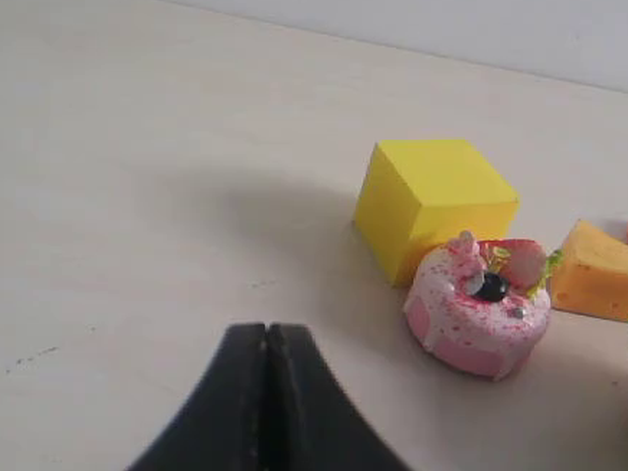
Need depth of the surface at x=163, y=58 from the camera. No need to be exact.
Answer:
568 millimeters
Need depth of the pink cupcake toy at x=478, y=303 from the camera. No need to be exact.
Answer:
339 millimeters
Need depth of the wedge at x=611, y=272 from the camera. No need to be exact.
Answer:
400 millimeters
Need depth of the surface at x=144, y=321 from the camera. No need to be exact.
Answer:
348 millimeters
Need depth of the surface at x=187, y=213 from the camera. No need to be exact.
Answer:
418 millimeters
